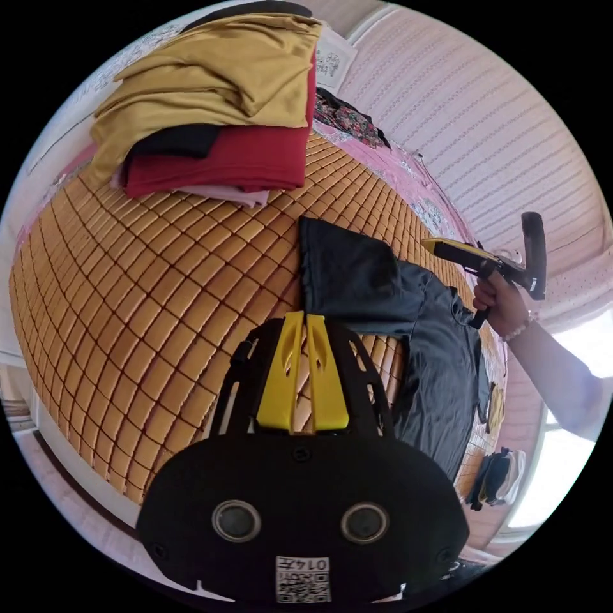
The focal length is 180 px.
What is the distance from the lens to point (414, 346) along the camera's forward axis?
34.5cm

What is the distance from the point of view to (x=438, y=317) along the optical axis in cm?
42.3

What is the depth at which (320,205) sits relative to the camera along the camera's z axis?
331mm

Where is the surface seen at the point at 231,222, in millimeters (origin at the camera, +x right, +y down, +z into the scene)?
(-119, -140, 242)

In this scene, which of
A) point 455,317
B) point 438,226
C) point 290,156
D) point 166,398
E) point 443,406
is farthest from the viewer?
point 438,226

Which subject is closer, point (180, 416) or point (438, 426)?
point (180, 416)

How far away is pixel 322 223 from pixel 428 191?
1.13 meters

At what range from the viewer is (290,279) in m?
0.26

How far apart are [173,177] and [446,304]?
0.70 meters

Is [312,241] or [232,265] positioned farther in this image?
[312,241]

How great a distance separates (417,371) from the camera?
0.32m

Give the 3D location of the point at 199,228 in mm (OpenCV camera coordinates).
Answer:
(-159, -124, 217)

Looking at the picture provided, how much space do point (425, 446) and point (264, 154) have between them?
2.077 feet

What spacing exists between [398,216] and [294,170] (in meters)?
0.41

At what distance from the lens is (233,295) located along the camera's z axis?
0.22 meters

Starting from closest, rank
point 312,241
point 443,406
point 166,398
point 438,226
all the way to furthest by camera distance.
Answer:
point 166,398
point 312,241
point 443,406
point 438,226

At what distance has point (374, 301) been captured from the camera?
0.30m

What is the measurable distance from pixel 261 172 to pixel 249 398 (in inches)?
10.64

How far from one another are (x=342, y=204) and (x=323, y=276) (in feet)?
0.70

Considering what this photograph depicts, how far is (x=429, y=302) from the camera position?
0.41 metres

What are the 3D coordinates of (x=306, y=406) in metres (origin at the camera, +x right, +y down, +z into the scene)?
(-0.002, 0.122, 0.218)

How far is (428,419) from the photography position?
12.54 inches

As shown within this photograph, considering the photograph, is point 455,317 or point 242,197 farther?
point 455,317
